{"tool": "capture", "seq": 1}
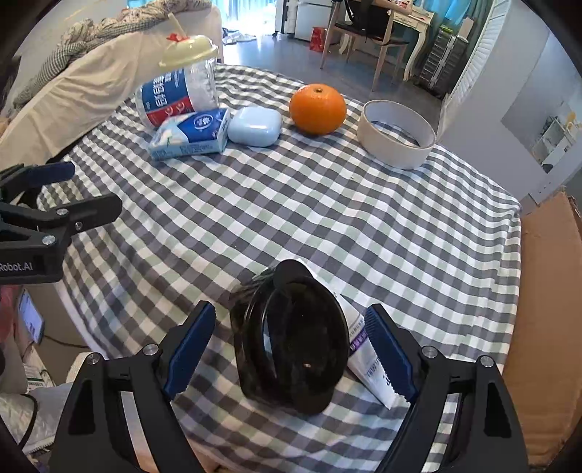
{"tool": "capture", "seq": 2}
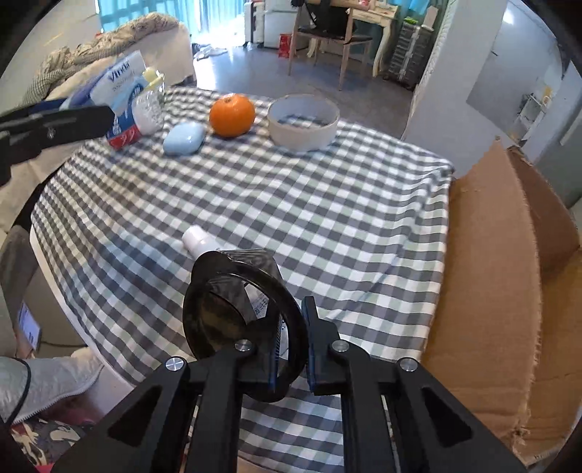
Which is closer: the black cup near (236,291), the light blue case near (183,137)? the black cup
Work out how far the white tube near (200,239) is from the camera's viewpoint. 16.0 centimetres
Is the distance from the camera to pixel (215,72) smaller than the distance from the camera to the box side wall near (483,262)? no
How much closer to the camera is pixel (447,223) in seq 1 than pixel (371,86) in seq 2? 128.7 centimetres
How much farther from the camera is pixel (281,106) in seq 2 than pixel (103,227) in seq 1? 9.9 centimetres
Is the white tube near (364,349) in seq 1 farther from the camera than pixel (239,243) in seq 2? no
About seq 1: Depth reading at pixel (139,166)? 17.6 centimetres
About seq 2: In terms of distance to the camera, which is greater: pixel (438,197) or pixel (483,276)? pixel (438,197)
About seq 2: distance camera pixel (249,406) 12.0 centimetres
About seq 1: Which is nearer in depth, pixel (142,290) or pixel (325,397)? pixel (325,397)
